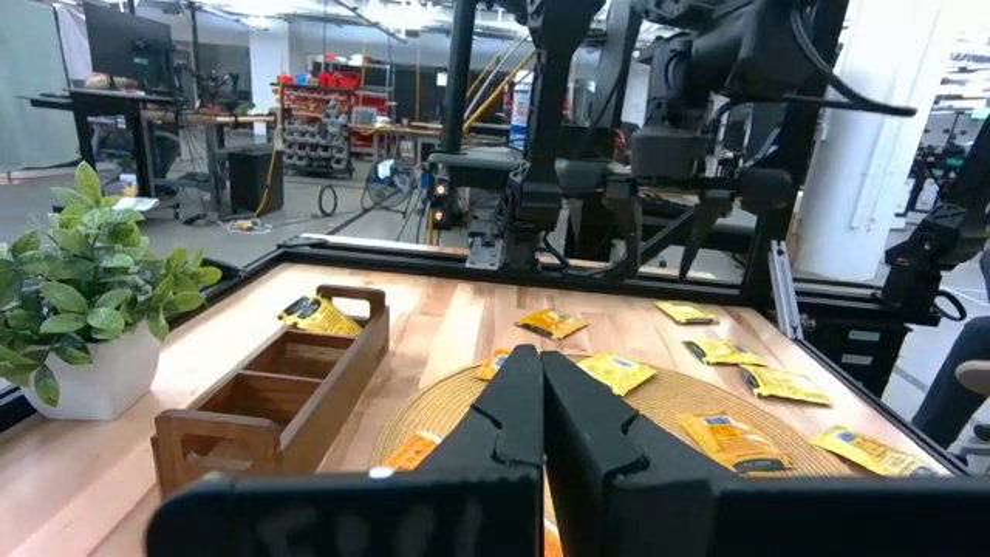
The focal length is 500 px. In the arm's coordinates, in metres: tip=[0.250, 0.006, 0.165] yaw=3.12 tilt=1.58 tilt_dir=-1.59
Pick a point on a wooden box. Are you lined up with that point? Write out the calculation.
Wooden box: pixel (259, 426)
Where the gripper would land if lowered vertically: below the picture
Gap right in the picture ≈ -0.143 m
Gap up in the picture ≈ 0.155 m
Picture right, in the arm's axes = (cos(yaw), sin(yaw)) = (cos(3.12), sin(3.12)) = (-1.000, 0.022)
Picture up, in the arm's axes = (-sin(yaw), cos(yaw)) = (-0.022, -1.000)
Move = gap right × picture right + gap up × picture up = -0.143 × (-1.000, 0.022) + 0.155 × (-0.022, -1.000) = (0.140, -0.158) m
Goal = tip + move = (0.250, 0.006) + (0.140, -0.158) = (0.390, -0.152) m
Distance to move = √(0.140² + (-0.158)²) = 0.211 m
Lined up (within 0.02 m)? 0.211 ≥ 0.02, so no
